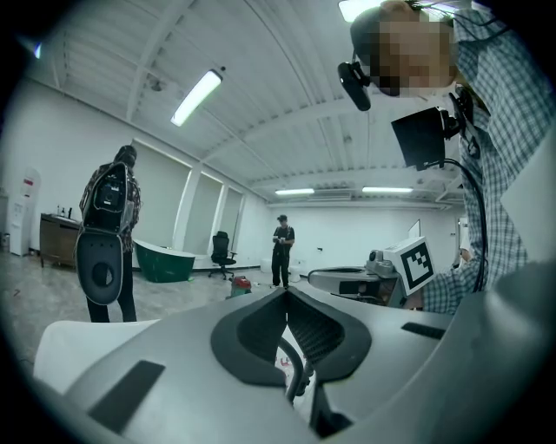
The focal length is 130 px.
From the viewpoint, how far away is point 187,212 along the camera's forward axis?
9.328 ft

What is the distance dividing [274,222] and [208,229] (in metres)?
2.544

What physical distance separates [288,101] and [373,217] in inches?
154.22

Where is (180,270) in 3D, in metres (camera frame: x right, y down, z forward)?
(-2.020, 0.988, 2.148)

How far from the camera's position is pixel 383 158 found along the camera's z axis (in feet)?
7.192

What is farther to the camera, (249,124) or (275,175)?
(275,175)

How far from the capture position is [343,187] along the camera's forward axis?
3.594 m

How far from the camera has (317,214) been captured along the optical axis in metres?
4.530

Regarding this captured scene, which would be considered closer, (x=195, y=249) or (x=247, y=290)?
(x=247, y=290)

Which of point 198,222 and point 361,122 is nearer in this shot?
point 361,122

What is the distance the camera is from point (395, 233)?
3.262 metres

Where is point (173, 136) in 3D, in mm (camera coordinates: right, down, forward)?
(-2376, -1866, 2091)

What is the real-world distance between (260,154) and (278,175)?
0.833 metres

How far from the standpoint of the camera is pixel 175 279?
6.777 feet

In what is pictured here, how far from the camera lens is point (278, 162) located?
3050 millimetres

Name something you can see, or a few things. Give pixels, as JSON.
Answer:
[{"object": "spout", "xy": [299, 382]}]

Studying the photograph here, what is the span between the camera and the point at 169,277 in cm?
195.1

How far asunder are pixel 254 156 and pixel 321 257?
12.043ft
